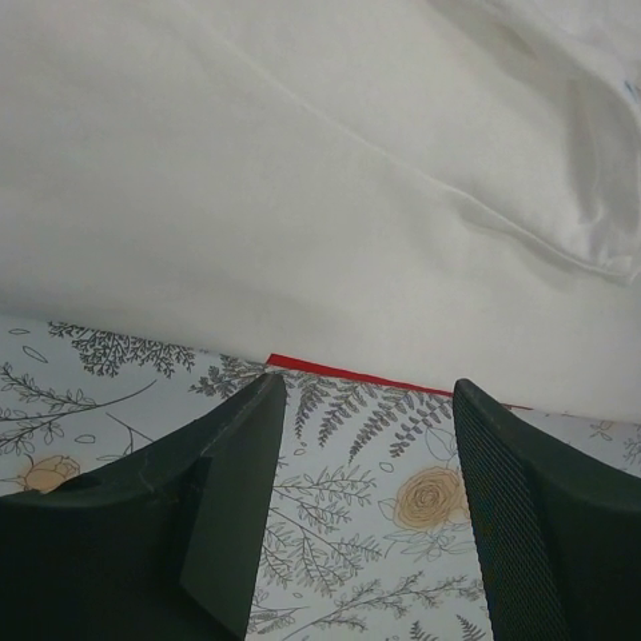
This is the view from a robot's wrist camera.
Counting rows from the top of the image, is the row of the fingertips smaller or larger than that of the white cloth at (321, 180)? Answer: Larger
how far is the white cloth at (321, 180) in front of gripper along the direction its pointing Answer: 83mm
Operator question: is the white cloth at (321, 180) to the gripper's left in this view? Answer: Yes
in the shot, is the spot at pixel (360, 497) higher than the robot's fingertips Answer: No
